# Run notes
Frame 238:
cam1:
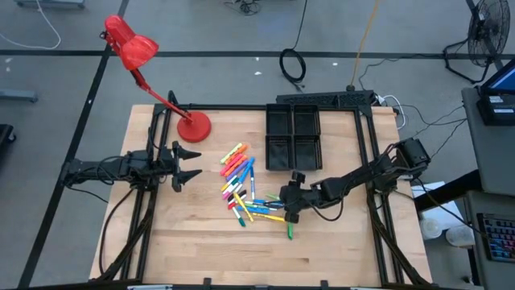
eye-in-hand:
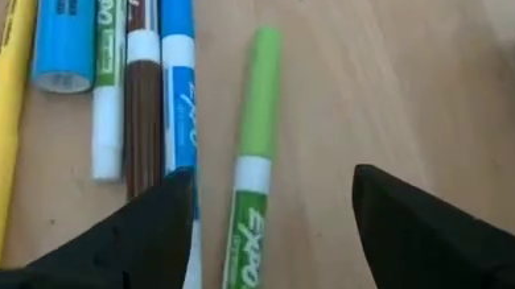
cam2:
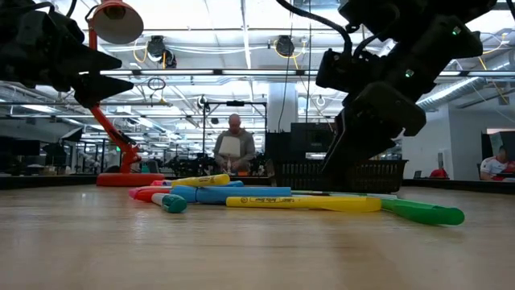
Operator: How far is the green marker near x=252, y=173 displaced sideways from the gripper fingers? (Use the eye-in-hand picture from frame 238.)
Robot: 0.3cm left
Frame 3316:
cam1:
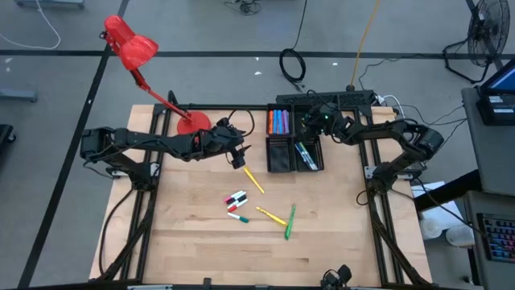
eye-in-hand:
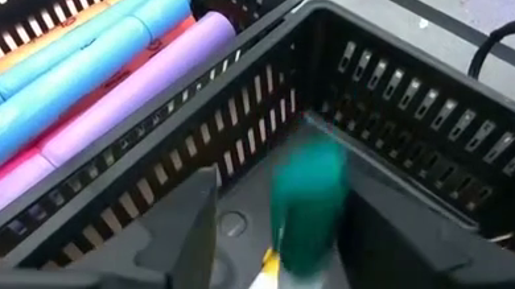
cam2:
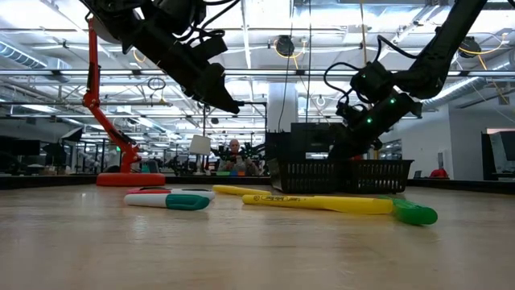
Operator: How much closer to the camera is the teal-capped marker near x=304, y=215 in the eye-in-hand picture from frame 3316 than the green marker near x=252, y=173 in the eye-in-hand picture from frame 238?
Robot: 4.0cm
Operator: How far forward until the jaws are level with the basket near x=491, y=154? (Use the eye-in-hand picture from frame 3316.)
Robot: 3.6cm
